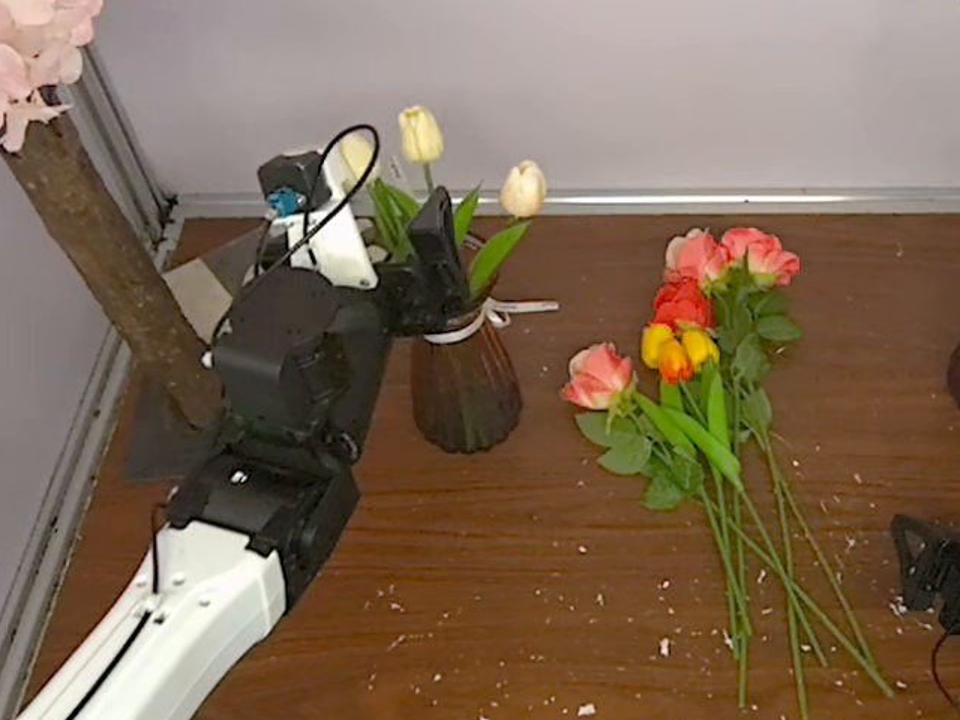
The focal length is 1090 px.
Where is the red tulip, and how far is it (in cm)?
(684, 303), 107.8 cm
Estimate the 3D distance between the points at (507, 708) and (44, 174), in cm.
54.0
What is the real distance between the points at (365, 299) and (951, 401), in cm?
63.1
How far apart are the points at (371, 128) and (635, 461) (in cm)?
52.7
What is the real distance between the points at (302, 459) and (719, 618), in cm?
45.5
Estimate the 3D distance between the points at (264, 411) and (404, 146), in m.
0.35
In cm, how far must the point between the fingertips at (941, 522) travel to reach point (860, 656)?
12.8
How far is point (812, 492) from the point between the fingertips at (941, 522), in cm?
14.9
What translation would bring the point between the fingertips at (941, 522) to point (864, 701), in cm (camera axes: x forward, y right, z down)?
0.2, -6.1, 14.4
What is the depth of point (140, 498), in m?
1.01
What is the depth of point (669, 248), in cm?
112.3
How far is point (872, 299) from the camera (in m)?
1.16
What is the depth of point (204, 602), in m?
0.52
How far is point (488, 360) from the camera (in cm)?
96.0
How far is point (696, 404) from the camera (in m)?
1.02
